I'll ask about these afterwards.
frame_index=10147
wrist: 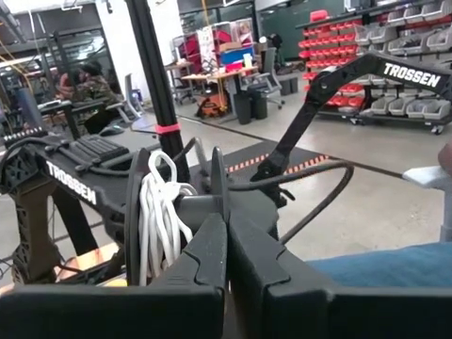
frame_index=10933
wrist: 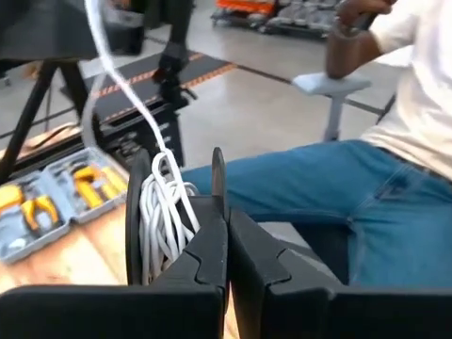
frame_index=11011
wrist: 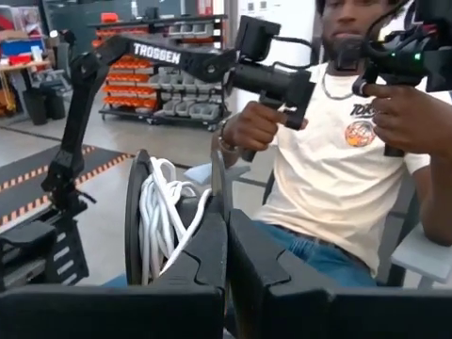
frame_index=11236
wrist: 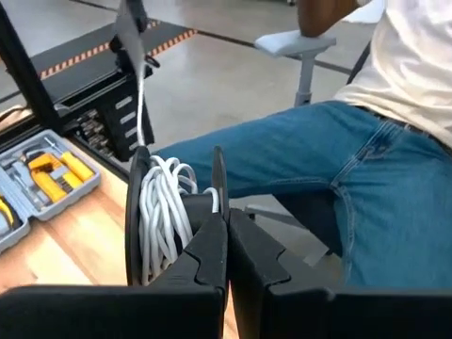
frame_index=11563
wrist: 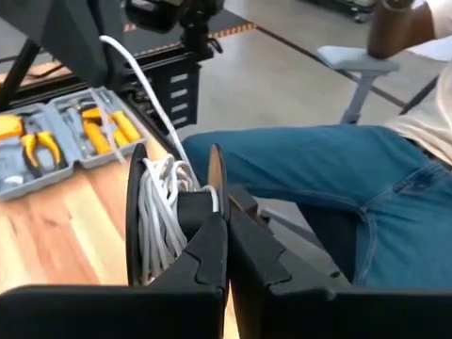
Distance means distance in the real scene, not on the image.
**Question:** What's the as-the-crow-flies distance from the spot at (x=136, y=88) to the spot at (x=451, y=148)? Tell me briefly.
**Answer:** The distance is about 0.69 m.

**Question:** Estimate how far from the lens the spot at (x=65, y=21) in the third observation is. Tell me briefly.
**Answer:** 4.77 m or so.

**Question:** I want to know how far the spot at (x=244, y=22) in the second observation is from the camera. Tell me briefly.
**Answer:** Depth: 3.68 m.

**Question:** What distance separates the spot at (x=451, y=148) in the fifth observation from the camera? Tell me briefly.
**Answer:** 0.68 m or so.

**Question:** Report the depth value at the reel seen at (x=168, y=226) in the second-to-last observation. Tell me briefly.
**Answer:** About 0.12 m from the camera.

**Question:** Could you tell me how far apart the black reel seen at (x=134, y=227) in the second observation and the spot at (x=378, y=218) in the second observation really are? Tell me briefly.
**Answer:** Roughly 0.66 m in a straight line.

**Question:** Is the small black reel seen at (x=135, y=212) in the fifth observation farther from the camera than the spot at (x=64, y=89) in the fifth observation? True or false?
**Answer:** false

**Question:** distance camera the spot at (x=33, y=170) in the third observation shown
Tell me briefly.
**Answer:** Approximately 2.61 m.

